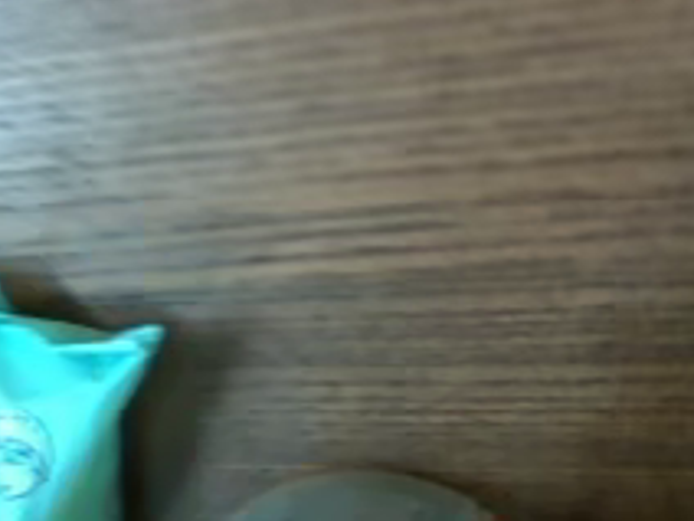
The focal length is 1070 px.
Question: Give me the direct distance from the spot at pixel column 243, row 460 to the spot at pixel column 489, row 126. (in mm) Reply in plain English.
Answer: Roughly 67 mm.

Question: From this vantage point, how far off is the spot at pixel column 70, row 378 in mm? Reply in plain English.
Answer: It's about 154 mm away.

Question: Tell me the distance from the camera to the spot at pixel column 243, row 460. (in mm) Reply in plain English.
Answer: 180 mm or so.

